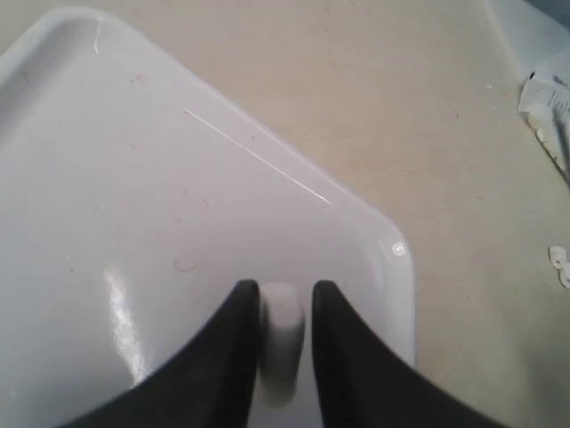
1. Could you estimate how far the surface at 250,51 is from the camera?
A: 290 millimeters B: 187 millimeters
A: 290 millimeters
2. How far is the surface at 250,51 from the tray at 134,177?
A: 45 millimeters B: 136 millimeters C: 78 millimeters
B: 136 millimeters
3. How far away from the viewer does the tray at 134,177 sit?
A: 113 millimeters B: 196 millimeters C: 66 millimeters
B: 196 millimeters
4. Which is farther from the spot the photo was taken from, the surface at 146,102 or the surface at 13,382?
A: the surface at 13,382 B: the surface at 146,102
B: the surface at 146,102
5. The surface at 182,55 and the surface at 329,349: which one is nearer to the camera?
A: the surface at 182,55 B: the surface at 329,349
B: the surface at 329,349
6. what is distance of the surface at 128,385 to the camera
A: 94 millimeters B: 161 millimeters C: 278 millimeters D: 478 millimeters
B: 161 millimeters
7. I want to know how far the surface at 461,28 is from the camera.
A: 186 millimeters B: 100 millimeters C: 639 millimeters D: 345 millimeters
C: 639 millimeters
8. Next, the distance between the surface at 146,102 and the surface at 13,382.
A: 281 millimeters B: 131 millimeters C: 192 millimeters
B: 131 millimeters
